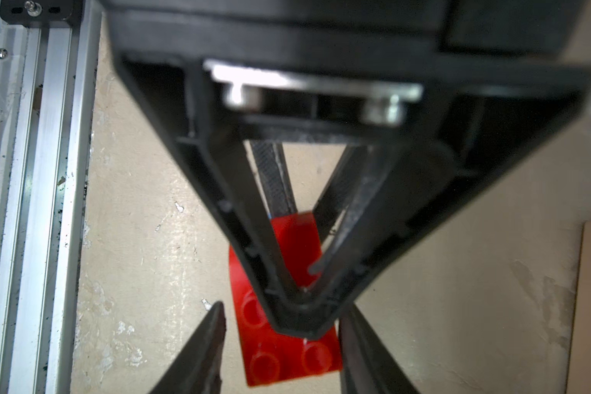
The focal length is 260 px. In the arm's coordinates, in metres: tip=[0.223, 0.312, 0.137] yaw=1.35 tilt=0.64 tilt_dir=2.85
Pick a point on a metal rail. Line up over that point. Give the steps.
Metal rail: at (38, 187)
Spot straight below the gripper: (284, 324)
Gap right in the picture ~ -0.212 m
Gap up in the picture ~ 0.062 m
Picture right, in the arm's axes = (cos(yaw), sin(yaw)) = (cos(1.35), sin(1.35)) = (0.219, 0.976)
Picture up, in the arm's axes = (-sin(yaw), cos(yaw)) = (-0.976, 0.219)
Move = gap right * picture right + gap up * picture up = -0.212 * (0.219, 0.976) + 0.062 * (-0.976, 0.219) = (-0.107, -0.193) m
Goal = tip + move = (0.223, 0.312) + (-0.107, -0.193) = (0.116, 0.119) m
Length of the move = sqrt((-0.107)**2 + (-0.193)**2) = 0.221 m
Lined up before moving (within 0.02 m)? 0.221 >= 0.02, so no
